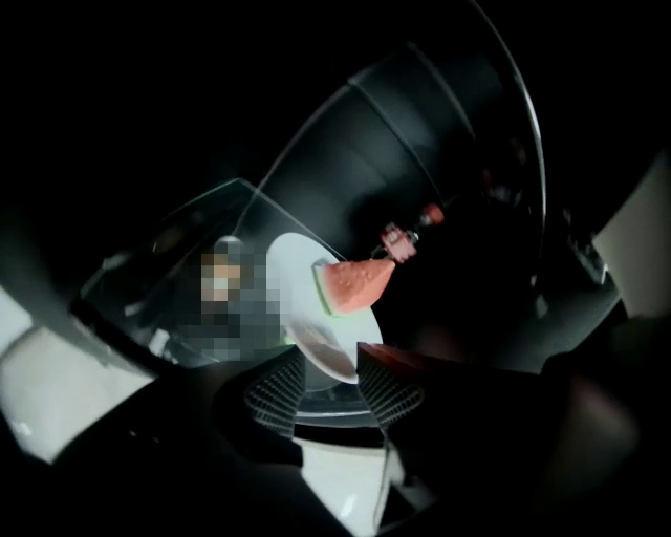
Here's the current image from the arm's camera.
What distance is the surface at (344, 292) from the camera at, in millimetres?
Looks like 134 mm.
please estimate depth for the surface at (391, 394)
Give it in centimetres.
Around 6.2 cm.
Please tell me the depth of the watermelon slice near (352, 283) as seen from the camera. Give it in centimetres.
The watermelon slice near (352, 283) sits about 13.4 cm away.
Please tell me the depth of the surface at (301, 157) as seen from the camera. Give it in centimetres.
The surface at (301, 157) sits about 20.0 cm away.
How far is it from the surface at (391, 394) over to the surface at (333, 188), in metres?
My estimate is 0.246 m.
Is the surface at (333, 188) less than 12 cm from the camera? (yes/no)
no
